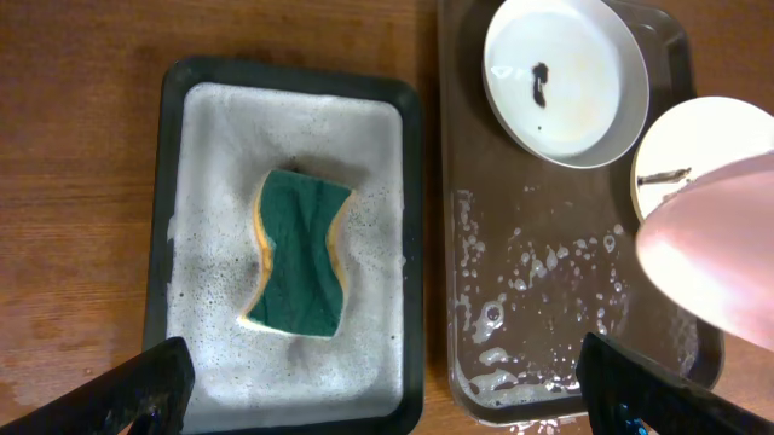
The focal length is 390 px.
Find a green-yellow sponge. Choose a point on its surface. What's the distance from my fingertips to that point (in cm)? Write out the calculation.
Where the fingertips would meet: pixel (384, 357), depth ~ 9.5 cm
Green-yellow sponge: pixel (299, 207), depth ~ 28.4 cm
Ahead = object depth - fingertip depth = 28.4 - 9.5 = 18.9 cm
Right of the fingertips ~ -6.3 cm
Down from the fingertips ~ -4.2 cm
Distance = sqrt(ahead**2 + right**2 + down**2) = sqrt(18.9**2 + (-6.3)**2 + (-4.2)**2) = 20.4 cm
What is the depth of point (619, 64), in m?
0.410
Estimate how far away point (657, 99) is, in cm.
42.8
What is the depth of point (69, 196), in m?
0.276
